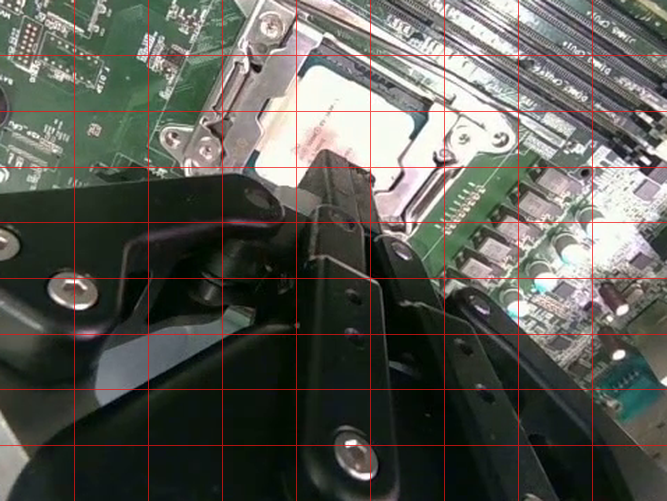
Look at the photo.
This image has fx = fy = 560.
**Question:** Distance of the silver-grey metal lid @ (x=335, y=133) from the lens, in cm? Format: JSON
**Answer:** {"value_cm": 17.8}

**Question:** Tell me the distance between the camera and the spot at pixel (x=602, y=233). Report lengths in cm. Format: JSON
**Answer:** {"value_cm": 19.8}

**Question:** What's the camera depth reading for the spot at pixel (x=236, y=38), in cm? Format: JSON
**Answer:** {"value_cm": 16.8}

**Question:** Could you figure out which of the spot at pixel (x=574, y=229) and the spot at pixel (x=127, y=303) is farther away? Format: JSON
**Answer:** {"value": "spot at pixel (x=574, y=229)"}

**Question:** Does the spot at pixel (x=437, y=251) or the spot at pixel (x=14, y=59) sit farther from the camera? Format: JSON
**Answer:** {"value": "spot at pixel (x=437, y=251)"}

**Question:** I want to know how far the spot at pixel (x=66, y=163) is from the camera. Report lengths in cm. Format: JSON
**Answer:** {"value_cm": 19.5}

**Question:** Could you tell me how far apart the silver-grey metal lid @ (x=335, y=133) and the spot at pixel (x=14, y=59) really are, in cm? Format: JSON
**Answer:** {"value_cm": 11.1}

